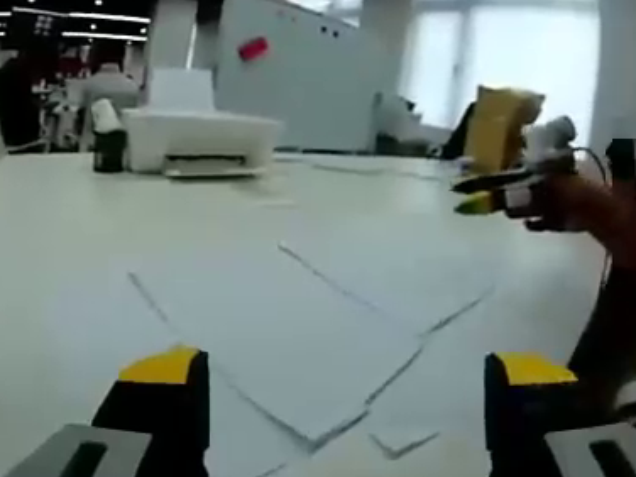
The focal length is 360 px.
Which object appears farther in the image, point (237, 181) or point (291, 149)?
point (291, 149)

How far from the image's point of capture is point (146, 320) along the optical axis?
30.7 centimetres

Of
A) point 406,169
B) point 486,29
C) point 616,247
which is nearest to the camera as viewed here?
point 616,247

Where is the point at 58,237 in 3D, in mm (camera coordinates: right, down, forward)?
(-369, 13, 410)

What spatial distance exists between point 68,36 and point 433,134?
6.098 m

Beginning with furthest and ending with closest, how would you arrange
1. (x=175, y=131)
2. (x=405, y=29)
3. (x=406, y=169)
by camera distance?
1. (x=405, y=29)
2. (x=406, y=169)
3. (x=175, y=131)

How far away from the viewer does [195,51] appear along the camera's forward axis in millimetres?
5140

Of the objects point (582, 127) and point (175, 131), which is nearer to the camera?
point (175, 131)

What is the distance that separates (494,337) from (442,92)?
2.724 metres

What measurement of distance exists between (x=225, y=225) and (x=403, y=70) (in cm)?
287.2

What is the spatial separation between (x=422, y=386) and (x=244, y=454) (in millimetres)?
157

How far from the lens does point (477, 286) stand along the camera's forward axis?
1.535 feet

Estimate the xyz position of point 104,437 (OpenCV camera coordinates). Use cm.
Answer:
(-4.9, 4.7, 6.1)

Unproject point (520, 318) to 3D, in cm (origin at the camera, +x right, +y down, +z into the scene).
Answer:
(24.9, 10.8, 38.8)

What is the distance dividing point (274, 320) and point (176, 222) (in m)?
0.289

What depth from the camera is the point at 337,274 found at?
0.467 m

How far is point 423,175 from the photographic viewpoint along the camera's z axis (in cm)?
131.9

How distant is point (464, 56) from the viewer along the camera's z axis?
93.94 inches

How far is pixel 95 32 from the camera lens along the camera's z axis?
456.8 cm

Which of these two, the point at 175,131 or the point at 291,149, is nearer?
the point at 175,131

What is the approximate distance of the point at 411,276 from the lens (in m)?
0.486

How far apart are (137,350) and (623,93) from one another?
2.623 meters

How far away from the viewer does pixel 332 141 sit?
62.39 inches
